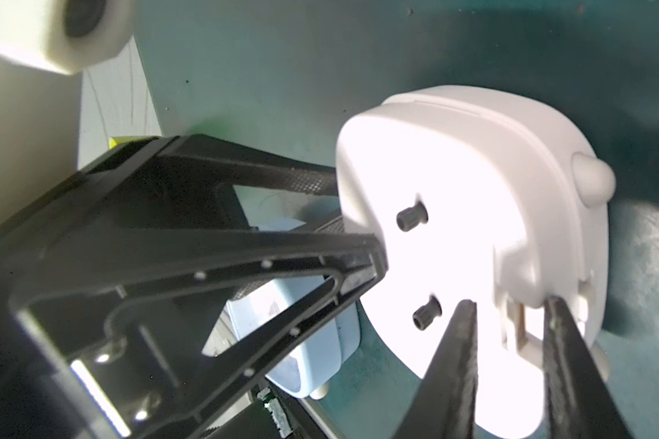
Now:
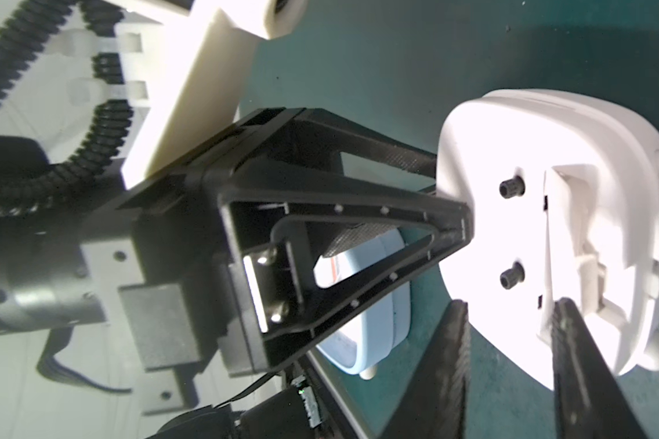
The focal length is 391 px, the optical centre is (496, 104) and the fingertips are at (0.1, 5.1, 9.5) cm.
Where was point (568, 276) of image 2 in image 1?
[485, 309]
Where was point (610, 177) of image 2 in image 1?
[514, 200]
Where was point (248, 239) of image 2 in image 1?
[72, 341]
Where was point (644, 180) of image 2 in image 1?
[558, 193]
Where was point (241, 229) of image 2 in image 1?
[56, 333]
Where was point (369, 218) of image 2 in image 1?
[247, 278]
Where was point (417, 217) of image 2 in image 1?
[311, 263]
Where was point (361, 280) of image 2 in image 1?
[254, 344]
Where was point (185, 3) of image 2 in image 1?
out of view
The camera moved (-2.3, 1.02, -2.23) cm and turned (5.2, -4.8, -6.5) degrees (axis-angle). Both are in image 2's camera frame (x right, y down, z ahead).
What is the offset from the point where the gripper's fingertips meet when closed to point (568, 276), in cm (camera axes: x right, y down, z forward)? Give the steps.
In image 1: (485, 309)
Lens distortion: small
With the camera's turn undone = (485, 309) rotated by (-5.2, 4.8, 6.5) degrees = (492, 355)
Parallax in y = 355 − 276 = 79 px
Pixels from centre = 355 − 104 = 251 px
Depth = (focal length × move down − pixels from centre × move ahead) / parallax = (391 × 1.02 − 251 × (-2.23)) / 79 = (398.82 − (-559.73)) / 79 = 958.55 / 79 = 12.1 cm
Right of the camera ≈ 2.2 cm
Down from the camera ≈ 5.0 cm
From the fingertips = (right, down, depth) − fingertips = (2.2, 5.0, 12.1) − (0.1, 5.1, 9.5) = (2.1, -0.1, 2.6) cm
Between the fingers? no
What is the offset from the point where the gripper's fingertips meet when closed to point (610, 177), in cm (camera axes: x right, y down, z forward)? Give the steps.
In image 1: (514, 200)
Lens distortion: small
With the camera's turn undone = (514, 200) rotated by (-5.2, 4.8, 6.5) degrees = (534, 243)
Parallax in x = 534 − 610 = -76 px
Pixels from centre = 534 − 496 = 38 px
Depth = (focal length × move right − pixels from centre × move ahead) / parallax = (391 × (-2.3) − 38 × (-2.23)) / (-76) = (-899.3 − (-84.74)) / (-76) = -814.56 / (-76) = 10.7 cm
Right of the camera = (x − centre x) × depth / focal length = (610 − 496) × 10.7 / 391 = 3.1 cm
Down from the camera = (y − centre y) × depth / focal length = (177 − 104) × 10.7 / 391 = 2.0 cm
From the fingertips = (right, down, depth) − fingertips = (3.1, 2.0, 10.7) − (0.1, 5.1, 9.5) = (3.0, -3.1, 1.2) cm
Between the fingers? no
